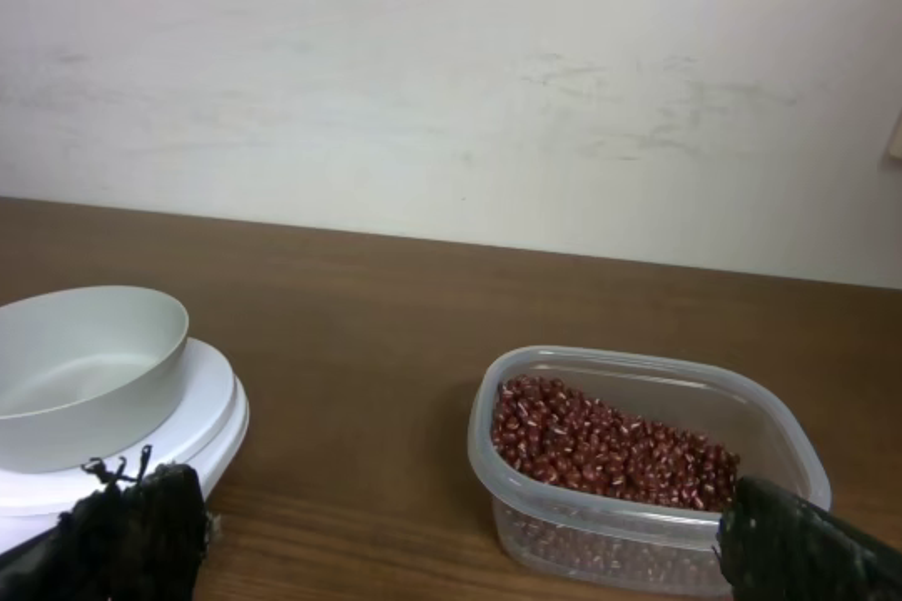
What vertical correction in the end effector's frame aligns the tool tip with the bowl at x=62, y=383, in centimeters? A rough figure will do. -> 10 down
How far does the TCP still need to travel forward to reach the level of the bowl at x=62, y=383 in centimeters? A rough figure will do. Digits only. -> 19
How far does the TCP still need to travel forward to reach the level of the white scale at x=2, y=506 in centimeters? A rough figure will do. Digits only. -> 11
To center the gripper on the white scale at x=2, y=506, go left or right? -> left
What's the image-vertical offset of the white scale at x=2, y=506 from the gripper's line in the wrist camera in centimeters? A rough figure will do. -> 12 down
